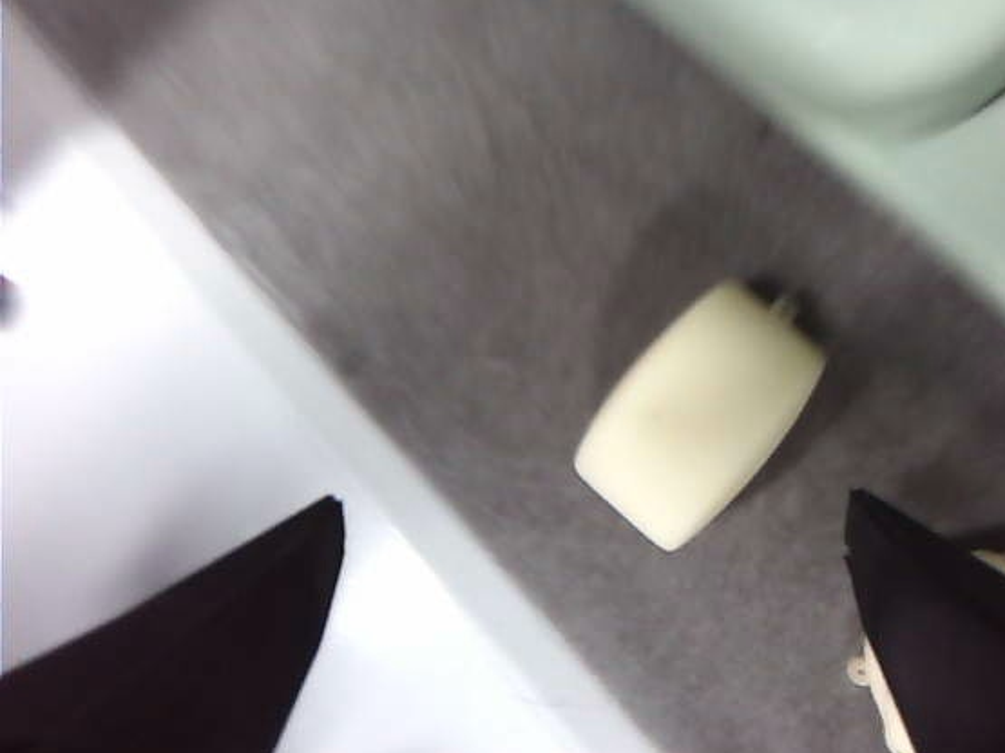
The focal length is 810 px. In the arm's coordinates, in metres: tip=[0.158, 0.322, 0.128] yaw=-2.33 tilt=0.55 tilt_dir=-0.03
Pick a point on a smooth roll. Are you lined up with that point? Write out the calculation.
Smooth roll: pixel (701, 415)
Spot straight below the gripper: (697, 471)
Offset right in the picture ≈ 0.001 m
Offset up in the picture ≈ 0.012 m
Picture right, in the arm's axes = (cos(yaw), sin(yaw)) = (cos(-2.33), sin(-2.33)) = (-0.688, -0.725)
Picture up, in the arm's axes = (-sin(yaw), cos(yaw)) = (0.725, -0.688)
Move = offset right × picture right + offset up × picture up = 0.001 × (-0.688, -0.725) + 0.012 × (0.725, -0.688) = (0.008, -0.009) m
New position = tip + move = (0.158, 0.322) + (0.008, -0.009) = (0.166, 0.313) m
Length of the move = √(0.008² + (-0.009)²) = 0.012 m
Lined up (within 0.02 m)? 0.012 < 0.02, so yes
